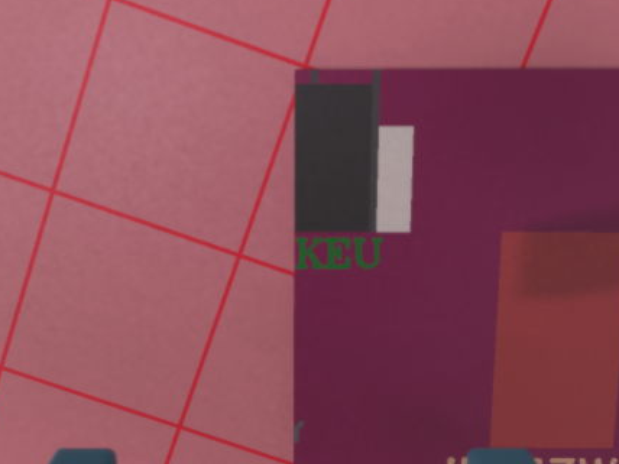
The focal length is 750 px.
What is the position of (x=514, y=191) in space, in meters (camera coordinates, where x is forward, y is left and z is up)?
(0.202, -0.054, 0.011)

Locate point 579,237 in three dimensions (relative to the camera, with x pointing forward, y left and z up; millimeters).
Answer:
(204, -72, -2)

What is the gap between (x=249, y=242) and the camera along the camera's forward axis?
204mm

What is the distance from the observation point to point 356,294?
0.673ft

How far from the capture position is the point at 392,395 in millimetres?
211

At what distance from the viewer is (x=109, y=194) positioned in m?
0.201

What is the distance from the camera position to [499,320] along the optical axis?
0.208 metres

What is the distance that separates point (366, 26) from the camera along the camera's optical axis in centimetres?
19.5

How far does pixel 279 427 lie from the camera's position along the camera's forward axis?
0.214 metres

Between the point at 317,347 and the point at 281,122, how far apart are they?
6.3 centimetres

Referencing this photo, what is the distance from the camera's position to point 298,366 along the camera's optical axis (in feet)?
0.683

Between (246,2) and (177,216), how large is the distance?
5.9 centimetres

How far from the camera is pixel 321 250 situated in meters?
0.203

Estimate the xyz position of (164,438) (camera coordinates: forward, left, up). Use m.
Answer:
(0.213, 0.042, -0.060)
